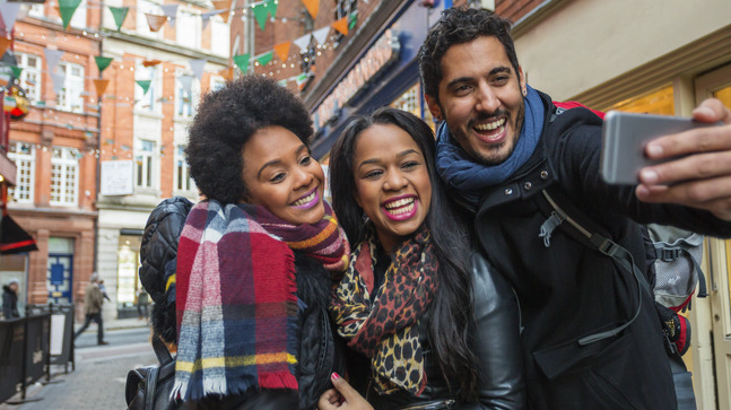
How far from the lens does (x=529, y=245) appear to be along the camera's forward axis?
1697mm

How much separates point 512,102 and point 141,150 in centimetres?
2832

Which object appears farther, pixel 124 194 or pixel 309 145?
pixel 124 194

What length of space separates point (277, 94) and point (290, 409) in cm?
110

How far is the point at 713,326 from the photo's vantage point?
3.81 metres

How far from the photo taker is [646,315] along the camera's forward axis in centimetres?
174

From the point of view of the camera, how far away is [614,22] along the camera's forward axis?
4241mm

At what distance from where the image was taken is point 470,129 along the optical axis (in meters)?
1.87

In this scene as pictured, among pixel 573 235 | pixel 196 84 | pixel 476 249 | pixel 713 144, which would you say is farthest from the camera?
pixel 196 84

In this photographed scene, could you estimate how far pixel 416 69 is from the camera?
7907 millimetres

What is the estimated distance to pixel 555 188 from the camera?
1637mm

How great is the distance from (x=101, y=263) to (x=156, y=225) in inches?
1081

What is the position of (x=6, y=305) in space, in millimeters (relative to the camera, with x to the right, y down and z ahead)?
(-9152, 2568, 14465)

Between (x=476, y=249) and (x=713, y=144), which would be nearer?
(x=713, y=144)

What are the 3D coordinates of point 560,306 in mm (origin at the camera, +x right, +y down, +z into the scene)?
(614, 319, 1702)

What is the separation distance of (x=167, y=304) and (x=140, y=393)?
37 cm

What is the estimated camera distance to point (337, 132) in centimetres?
1126

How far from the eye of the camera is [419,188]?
2052mm

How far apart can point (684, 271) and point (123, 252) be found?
28732 mm

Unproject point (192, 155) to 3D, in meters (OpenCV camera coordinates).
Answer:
(-0.62, -0.18, 2.00)

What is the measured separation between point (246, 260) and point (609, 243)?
3.62 feet

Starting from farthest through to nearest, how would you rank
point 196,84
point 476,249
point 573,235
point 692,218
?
point 196,84
point 476,249
point 573,235
point 692,218

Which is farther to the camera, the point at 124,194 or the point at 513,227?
the point at 124,194
